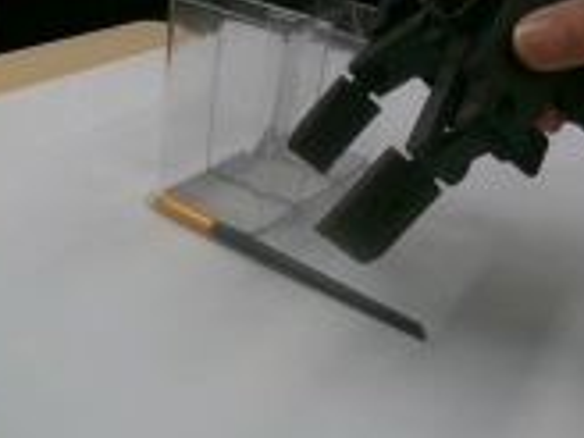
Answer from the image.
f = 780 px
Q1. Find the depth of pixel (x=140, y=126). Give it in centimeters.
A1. Around 45.8 cm.

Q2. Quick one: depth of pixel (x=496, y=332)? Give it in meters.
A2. Around 0.328 m.

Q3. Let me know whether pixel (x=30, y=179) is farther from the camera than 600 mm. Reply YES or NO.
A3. NO.

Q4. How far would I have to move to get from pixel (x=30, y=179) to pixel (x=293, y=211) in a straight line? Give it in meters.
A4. Around 0.133 m.

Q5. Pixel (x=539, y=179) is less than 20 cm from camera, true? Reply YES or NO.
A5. NO.

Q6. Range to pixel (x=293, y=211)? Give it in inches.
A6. Around 15.4 in.

